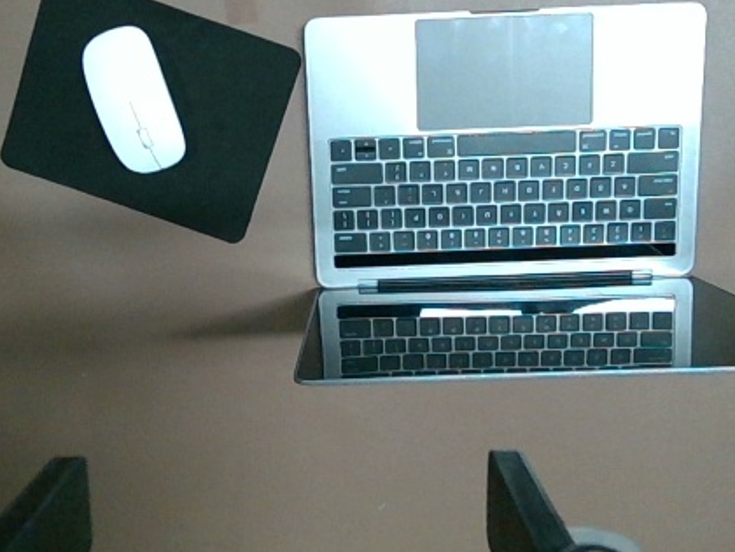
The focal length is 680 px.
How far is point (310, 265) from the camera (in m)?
0.554
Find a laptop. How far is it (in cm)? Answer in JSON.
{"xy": [506, 156], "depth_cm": 52.8}
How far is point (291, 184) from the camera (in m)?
0.543
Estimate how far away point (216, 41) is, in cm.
52.4
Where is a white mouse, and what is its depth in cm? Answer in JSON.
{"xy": [132, 100], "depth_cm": 51.2}
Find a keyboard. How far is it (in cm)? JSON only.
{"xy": [466, 197], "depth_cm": 53.4}
